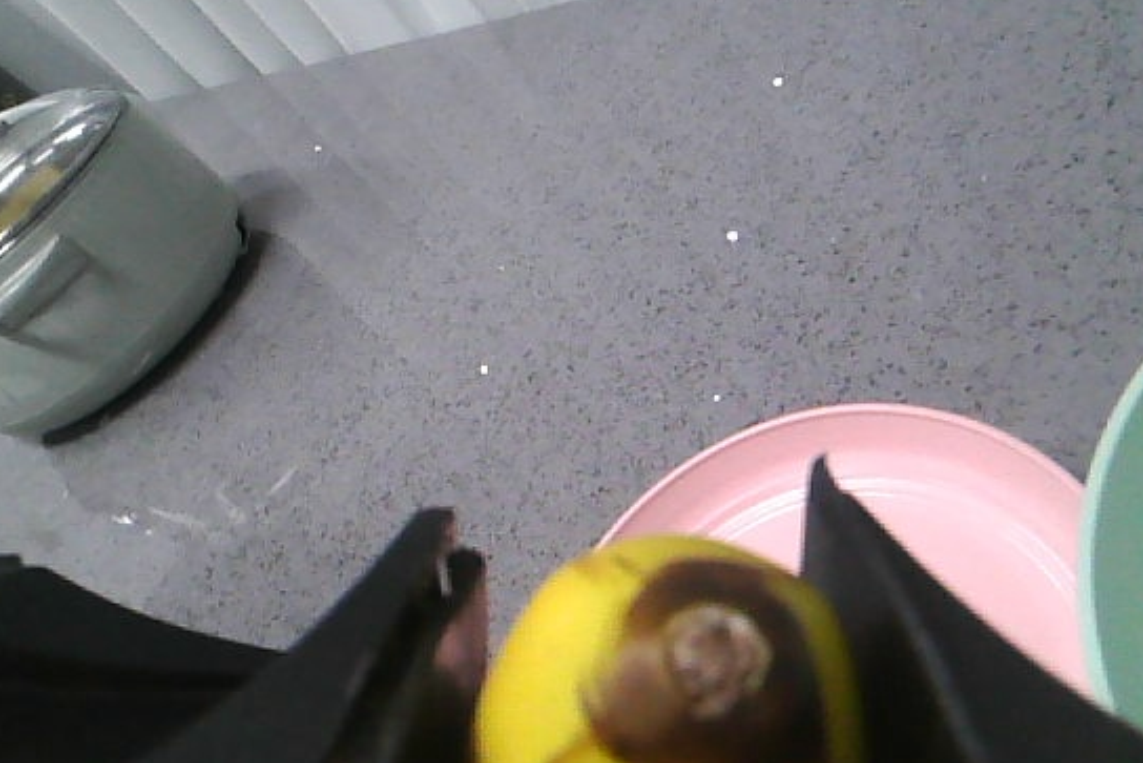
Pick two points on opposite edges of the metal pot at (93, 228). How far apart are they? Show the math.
Real size ≈ 24.1 cm
Opposite edges: (96, 91), (96, 408)
Apparent size = 408 − 91 = 317 px
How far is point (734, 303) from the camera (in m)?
0.473
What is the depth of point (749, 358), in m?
0.444
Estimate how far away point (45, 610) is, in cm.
19.5
